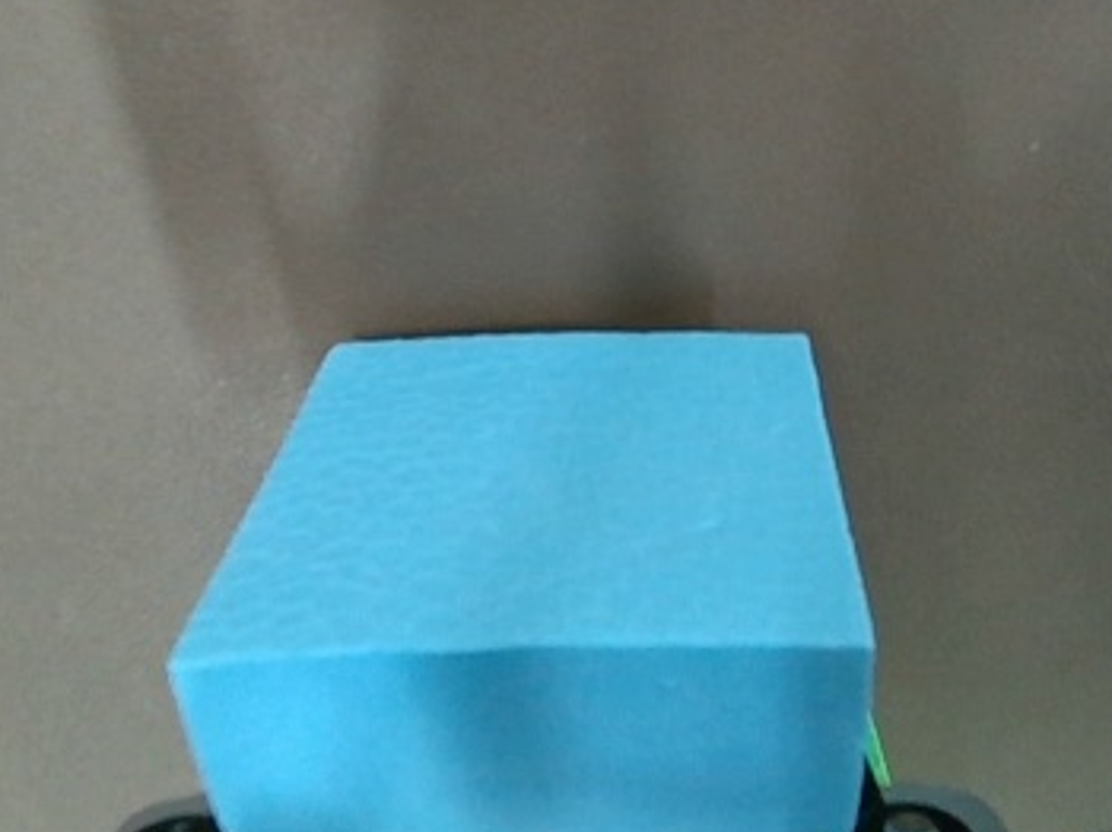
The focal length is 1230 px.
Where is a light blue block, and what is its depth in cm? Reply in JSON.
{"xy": [519, 665], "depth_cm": 9.8}
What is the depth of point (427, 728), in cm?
10.0
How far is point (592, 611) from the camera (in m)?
0.101
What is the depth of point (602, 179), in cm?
15.2
